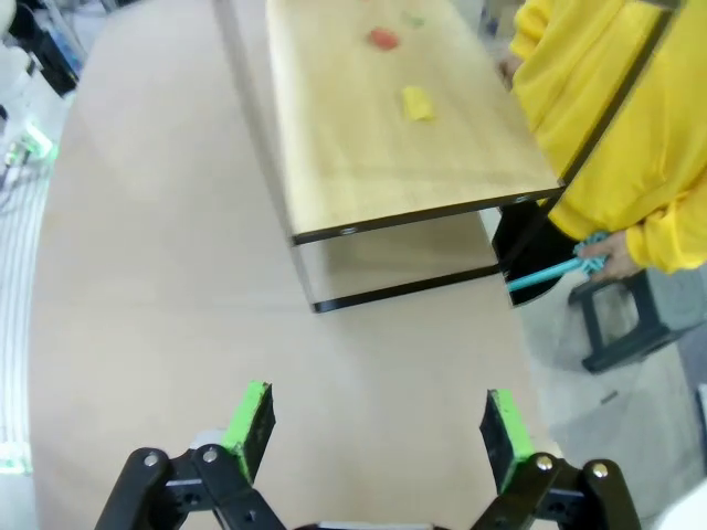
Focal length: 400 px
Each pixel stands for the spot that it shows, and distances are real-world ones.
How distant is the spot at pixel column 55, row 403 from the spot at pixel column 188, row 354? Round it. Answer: 23 centimeters
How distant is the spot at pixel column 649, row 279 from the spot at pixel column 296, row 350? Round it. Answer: 75 centimeters
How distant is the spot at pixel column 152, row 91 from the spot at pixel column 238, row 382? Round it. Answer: 53 centimeters
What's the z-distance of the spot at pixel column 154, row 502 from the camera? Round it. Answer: 8 centimeters
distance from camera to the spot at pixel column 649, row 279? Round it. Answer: 68 centimeters
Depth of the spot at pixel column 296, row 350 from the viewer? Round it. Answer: 39 centimeters
